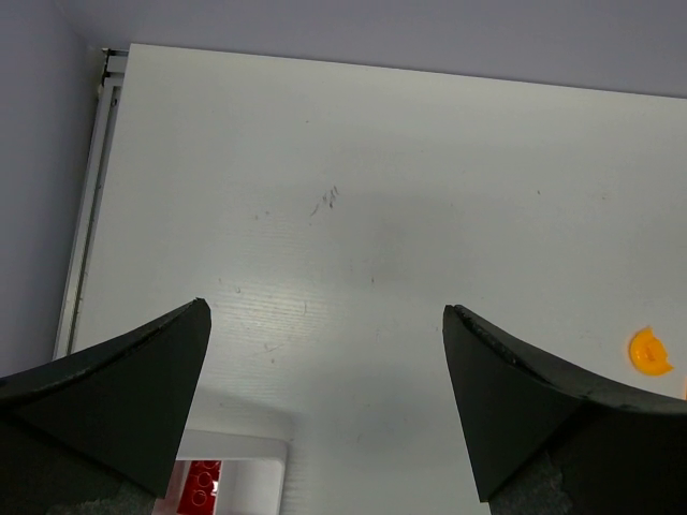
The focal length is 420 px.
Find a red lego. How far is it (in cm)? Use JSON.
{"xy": [199, 484], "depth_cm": 36.7}
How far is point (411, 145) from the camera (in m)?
0.491
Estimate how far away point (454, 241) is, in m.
0.470
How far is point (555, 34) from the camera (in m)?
0.440
